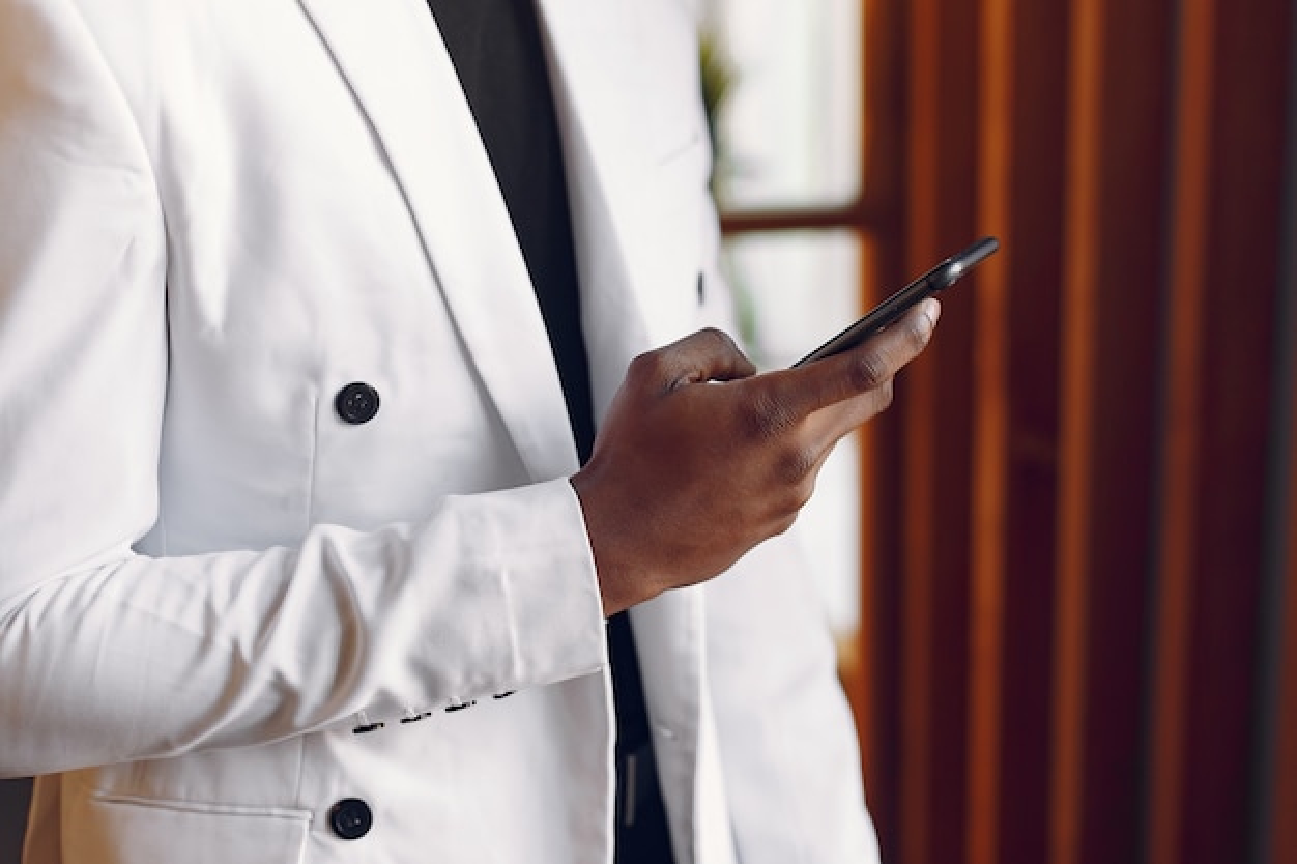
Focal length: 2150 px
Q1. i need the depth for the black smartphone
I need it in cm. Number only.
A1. 94.5

